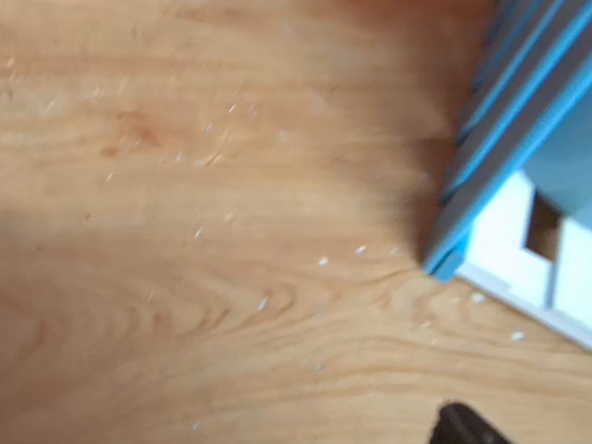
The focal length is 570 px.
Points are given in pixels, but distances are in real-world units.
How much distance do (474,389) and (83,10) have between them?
237mm

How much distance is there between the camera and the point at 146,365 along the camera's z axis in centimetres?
21.5

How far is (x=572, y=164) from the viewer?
0.26 metres

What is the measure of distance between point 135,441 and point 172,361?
28mm

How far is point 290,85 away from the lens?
297 millimetres

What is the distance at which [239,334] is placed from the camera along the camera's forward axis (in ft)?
0.76

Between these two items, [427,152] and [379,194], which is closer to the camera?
[379,194]

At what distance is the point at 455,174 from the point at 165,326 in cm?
14.3

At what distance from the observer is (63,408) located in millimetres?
199

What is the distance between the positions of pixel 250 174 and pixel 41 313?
10.8 centimetres

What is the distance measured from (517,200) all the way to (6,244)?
21.2cm

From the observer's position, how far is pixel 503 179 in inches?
8.80

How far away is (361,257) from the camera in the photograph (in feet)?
0.86

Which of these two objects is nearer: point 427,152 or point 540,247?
point 540,247

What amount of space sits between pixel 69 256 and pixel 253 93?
121mm

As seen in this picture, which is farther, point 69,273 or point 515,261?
point 515,261

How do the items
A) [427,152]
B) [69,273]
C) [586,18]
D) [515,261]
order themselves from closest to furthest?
[586,18] < [69,273] < [515,261] < [427,152]

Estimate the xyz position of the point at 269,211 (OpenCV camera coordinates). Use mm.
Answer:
(-13, -5, 260)

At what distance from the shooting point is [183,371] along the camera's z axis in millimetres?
218

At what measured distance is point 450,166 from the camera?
0.978ft

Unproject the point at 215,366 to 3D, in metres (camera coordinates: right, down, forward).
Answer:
(-0.032, 0.049, 0.224)

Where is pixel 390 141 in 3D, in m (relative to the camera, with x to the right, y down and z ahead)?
(0.043, -0.038, 0.298)

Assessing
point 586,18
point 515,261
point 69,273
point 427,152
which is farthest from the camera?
point 427,152
